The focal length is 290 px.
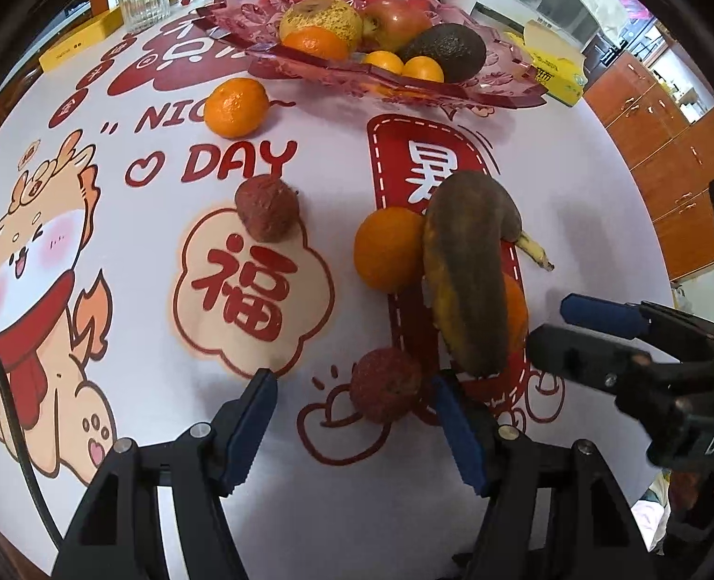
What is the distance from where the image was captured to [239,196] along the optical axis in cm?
11.8

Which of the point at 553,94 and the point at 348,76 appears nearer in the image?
the point at 348,76

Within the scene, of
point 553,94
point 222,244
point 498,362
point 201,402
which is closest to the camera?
point 498,362

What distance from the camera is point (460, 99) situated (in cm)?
10.7

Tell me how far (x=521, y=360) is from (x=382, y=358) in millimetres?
98

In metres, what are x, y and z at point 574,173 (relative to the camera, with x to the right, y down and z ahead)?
(0.244, -0.133, 0.235)

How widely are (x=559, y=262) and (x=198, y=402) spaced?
0.831 ft

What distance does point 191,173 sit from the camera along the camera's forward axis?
14.2 cm

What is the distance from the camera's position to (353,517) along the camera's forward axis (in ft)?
0.358

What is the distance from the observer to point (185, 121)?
0.499 ft

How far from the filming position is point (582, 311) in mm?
132

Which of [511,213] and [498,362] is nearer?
[498,362]

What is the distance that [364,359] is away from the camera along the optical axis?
0.390 ft

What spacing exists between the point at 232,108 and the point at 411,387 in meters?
0.171

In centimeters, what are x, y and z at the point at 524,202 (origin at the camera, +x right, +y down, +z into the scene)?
(13.2, -7.0, 19.2)

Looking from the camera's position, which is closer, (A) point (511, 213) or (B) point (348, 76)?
(B) point (348, 76)

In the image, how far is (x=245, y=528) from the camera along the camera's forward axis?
0.096 m

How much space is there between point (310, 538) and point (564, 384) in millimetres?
185

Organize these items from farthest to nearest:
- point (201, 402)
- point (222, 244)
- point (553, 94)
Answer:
point (553, 94)
point (222, 244)
point (201, 402)

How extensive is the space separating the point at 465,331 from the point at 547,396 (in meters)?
0.124

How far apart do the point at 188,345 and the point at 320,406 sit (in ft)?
0.224

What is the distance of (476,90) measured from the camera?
7.07 inches

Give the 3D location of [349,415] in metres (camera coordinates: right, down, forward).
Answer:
(-0.003, 0.058, 0.124)
